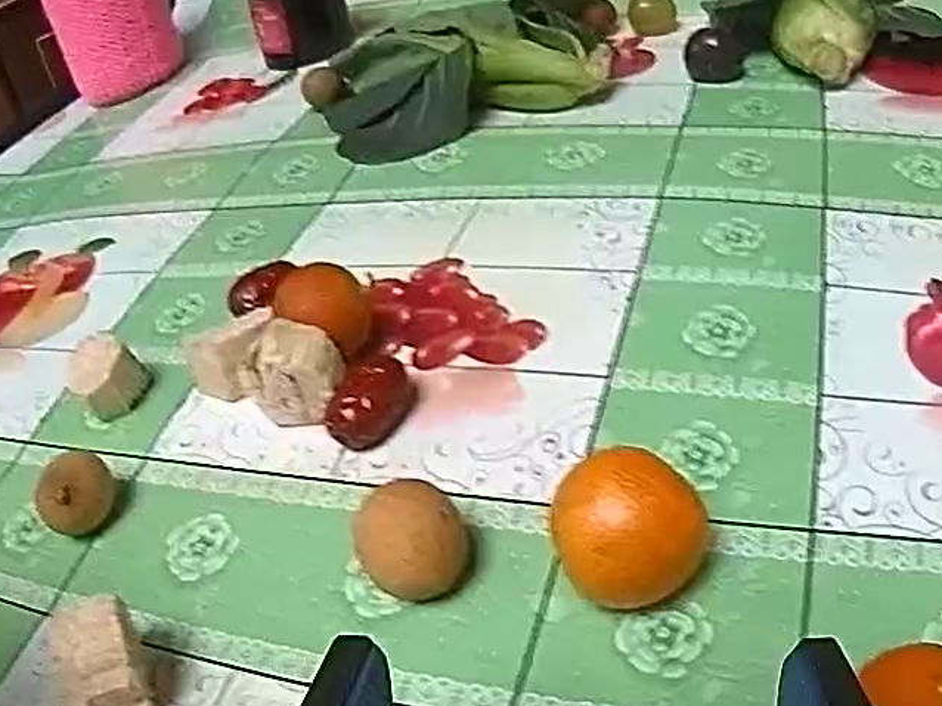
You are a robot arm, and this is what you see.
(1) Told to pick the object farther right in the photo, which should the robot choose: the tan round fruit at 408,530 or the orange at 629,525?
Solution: the orange
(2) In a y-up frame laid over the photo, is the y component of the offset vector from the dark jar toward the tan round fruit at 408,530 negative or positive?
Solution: negative
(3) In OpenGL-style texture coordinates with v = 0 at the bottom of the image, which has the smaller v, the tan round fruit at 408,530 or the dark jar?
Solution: the tan round fruit
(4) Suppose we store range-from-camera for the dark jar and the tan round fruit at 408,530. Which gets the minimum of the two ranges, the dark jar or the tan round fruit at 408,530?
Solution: the tan round fruit
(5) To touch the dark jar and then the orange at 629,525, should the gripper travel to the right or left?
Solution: right
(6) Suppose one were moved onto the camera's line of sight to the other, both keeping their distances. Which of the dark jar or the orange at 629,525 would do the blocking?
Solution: the orange
